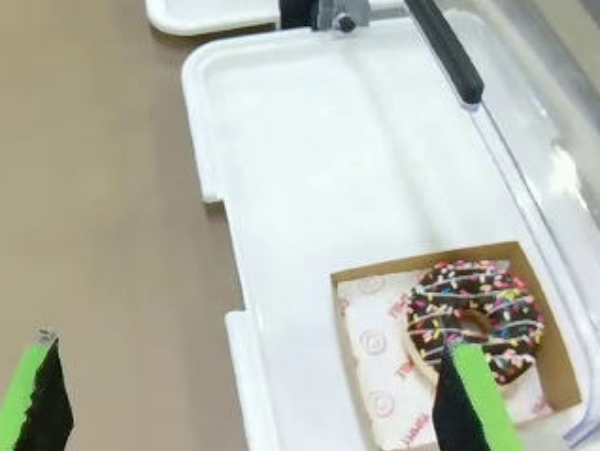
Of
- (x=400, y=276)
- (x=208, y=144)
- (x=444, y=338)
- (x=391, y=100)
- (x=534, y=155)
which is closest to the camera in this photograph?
(x=534, y=155)

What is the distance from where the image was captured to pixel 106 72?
0.627 meters

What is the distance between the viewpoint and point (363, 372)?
45.8 centimetres

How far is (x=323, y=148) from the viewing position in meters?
0.568

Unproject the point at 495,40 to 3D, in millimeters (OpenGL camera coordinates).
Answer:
(116, 105, -383)

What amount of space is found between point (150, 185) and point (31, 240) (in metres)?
0.106

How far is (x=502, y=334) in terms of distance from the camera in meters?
0.437

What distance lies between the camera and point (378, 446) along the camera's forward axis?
1.385 feet

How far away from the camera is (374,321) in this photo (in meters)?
0.479

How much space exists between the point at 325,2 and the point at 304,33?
3.8 cm

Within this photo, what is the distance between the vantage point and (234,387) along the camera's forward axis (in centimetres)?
45.6

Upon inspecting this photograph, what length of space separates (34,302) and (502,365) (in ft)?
1.094

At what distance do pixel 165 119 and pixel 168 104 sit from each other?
2.0 centimetres

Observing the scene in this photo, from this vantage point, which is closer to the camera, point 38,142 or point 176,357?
point 176,357

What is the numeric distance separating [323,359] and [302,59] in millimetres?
290

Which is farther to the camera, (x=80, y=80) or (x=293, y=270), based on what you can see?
(x=80, y=80)

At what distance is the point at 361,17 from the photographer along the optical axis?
0.627m

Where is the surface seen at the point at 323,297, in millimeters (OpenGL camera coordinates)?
(17, -51, -490)

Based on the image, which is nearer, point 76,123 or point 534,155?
point 534,155

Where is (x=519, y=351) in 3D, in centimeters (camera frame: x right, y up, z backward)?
(14.5, -8.3, -43.3)

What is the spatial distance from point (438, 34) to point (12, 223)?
36.3 cm

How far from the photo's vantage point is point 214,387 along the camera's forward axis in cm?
45.5

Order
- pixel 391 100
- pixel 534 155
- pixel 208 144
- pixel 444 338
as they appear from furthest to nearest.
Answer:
pixel 391 100 > pixel 208 144 > pixel 444 338 > pixel 534 155
